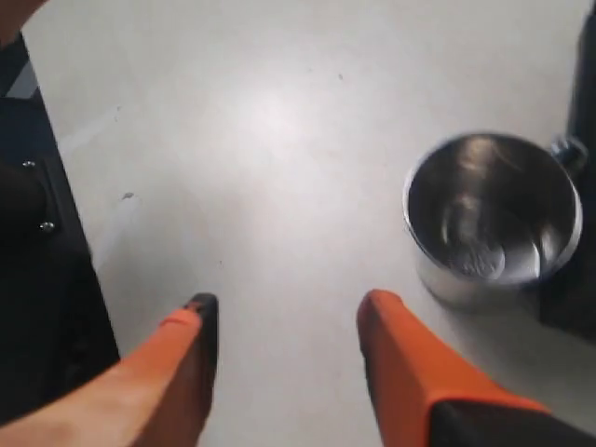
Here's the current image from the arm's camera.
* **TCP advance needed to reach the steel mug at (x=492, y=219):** 18 centimetres
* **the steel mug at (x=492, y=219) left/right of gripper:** right
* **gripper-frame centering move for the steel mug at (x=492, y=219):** right: 13 centimetres, then down: 4 centimetres
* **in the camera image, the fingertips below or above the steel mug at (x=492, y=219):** below
